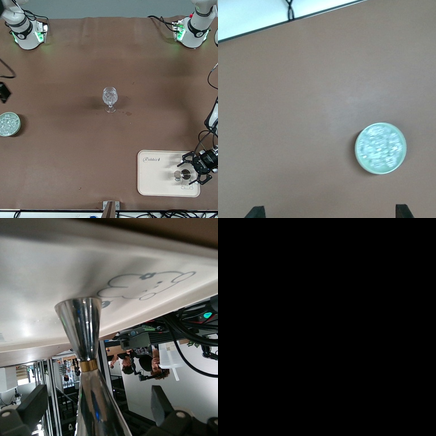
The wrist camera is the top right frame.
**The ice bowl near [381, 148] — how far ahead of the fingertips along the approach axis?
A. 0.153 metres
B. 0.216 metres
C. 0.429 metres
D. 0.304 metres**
C

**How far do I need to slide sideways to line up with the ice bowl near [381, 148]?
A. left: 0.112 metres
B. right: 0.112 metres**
B

